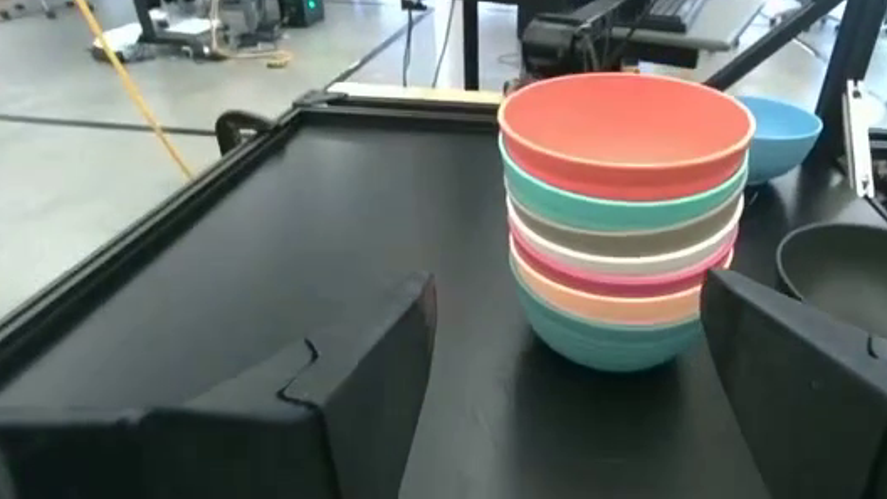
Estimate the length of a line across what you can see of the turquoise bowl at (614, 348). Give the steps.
Physical size ≈ 10.3 cm
Opposite edges: (528, 318), (682, 352)
Apparent size = √((682 − 528)² + (352 − 318)²) = 158 px
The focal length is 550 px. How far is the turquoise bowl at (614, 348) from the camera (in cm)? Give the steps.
Distance from the camera = focal length × physical size ÷ apparent size = 550 × 10.3 ÷ 158 = 35.9 cm
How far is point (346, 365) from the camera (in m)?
0.067
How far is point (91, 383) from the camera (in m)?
0.364
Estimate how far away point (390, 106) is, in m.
0.806
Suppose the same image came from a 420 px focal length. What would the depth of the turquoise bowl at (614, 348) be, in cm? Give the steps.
Distance from the camera = focal length × physical size ÷ apparent size = 420 × 10.3 ÷ 158 = 27.4 cm
